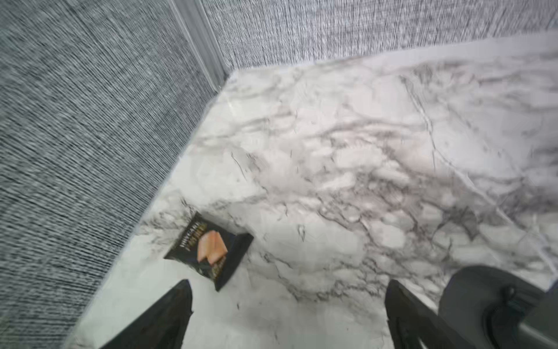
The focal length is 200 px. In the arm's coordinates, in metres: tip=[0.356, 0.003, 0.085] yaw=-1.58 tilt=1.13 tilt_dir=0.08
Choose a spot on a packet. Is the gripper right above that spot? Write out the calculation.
Packet: at (211, 249)
Going straight down, the gripper lands at: (302, 308)
Gap right in the picture ≈ -0.079 m
Gap up in the picture ≈ 0.042 m
Picture right, in the arm's axes = (cos(yaw), sin(yaw)) = (cos(-1.58), sin(-1.58)) = (-0.009, -1.000)
Picture up, in the arm's axes = (-sin(yaw), cos(yaw)) = (1.000, -0.009)
Move = gap right × picture right + gap up × picture up = -0.079 × (-0.009, -1.000) + 0.042 × (1.000, -0.009) = (0.043, 0.079) m
New position = tip + move = (0.356, 0.003) + (0.043, 0.079) = (0.399, 0.082) m
Length of the move = √(0.043² + 0.079²) = 0.090 m
Lined up (within 0.02 m)? 0.090 ≥ 0.02, so no
